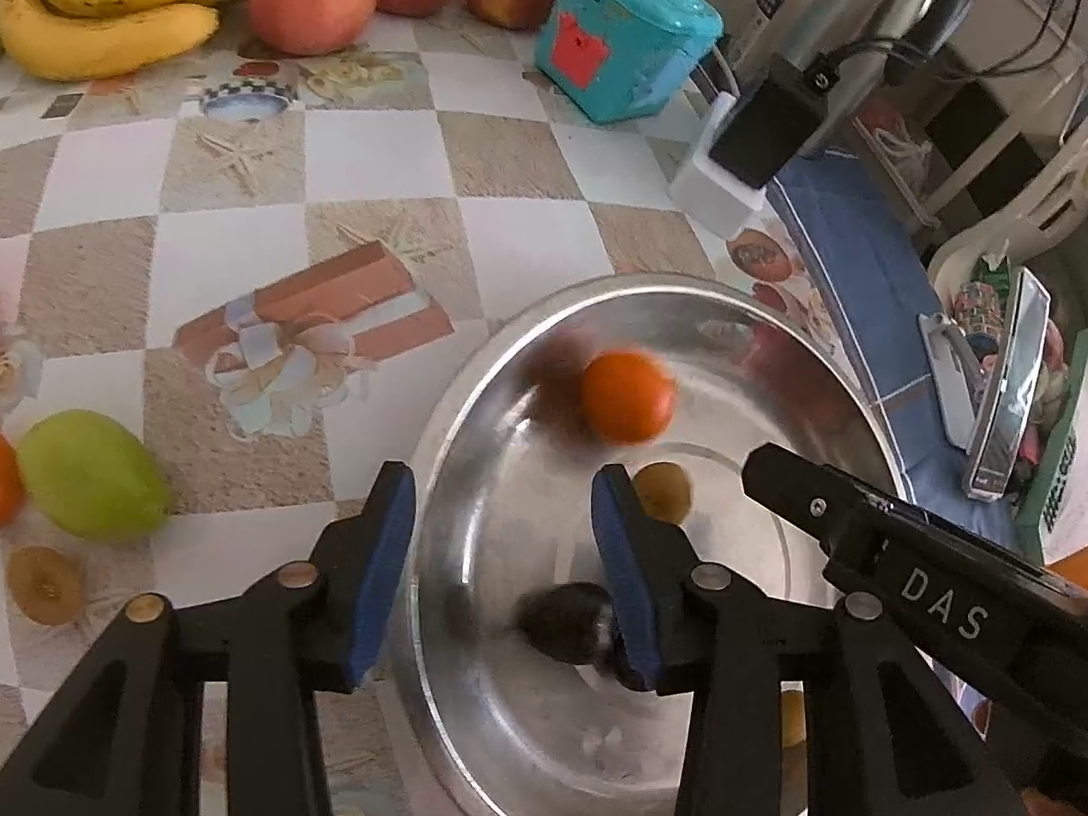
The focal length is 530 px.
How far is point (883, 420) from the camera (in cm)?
25.7
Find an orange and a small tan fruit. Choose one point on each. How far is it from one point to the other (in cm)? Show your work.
Orange: at (626, 398), depth ≈ 18.2 cm
Small tan fruit: at (661, 491), depth ≈ 17.6 cm
Gap across the image ≈ 3.6 cm
Depth gap = 18.2 - 17.6 = 0.6 cm
Distance = sqrt(gap across the image^2 + depth gap^2) = sqrt(3.6^2 + 0.6^2) = 3.6 cm
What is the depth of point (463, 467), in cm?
16.1
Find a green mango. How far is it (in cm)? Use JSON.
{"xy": [91, 483], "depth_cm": 11.2}
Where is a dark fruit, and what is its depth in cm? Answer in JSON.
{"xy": [565, 621], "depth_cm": 14.5}
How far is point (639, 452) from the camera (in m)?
0.202
